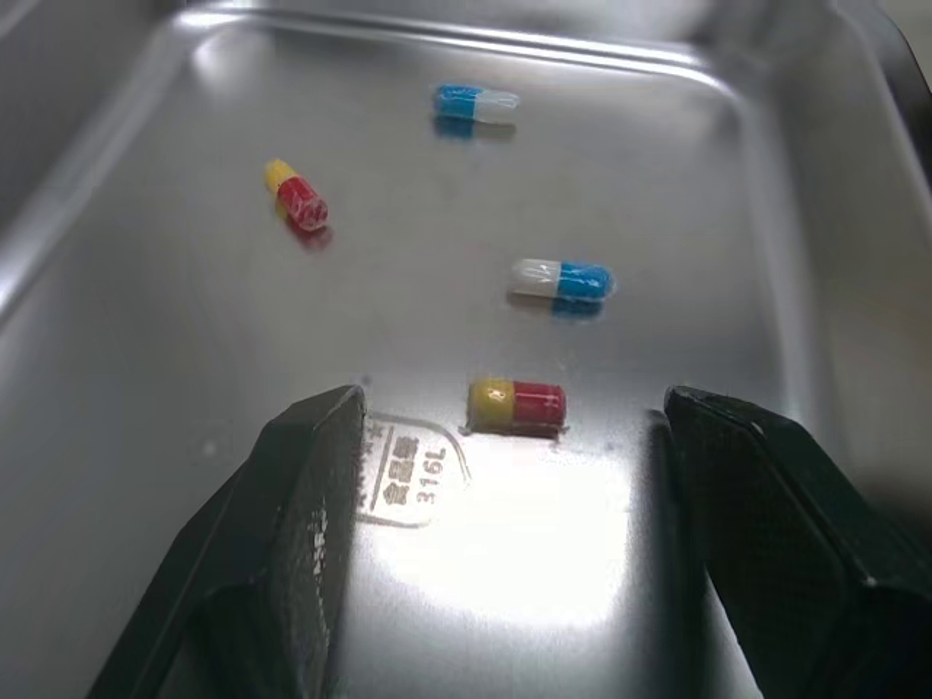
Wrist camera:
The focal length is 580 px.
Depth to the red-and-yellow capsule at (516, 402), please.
roughly 100 millimeters
